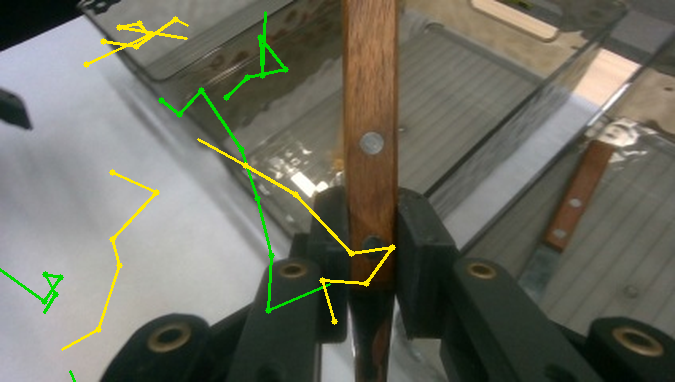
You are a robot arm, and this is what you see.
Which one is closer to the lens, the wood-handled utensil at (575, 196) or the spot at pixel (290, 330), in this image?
It's the spot at pixel (290, 330).
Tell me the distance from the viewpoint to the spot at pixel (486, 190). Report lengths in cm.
It's roughly 25.0 cm from the lens.
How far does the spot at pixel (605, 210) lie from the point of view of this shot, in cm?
Roughly 23.3 cm.
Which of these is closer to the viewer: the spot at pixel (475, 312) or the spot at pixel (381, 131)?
The closer one is the spot at pixel (475, 312).
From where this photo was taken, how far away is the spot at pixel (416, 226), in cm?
The camera is 7.2 cm from the spot at pixel (416, 226).
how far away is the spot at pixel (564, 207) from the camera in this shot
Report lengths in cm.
Somewhere near 22.3 cm.
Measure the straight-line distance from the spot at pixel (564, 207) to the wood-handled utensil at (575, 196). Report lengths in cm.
About 1.2 cm.
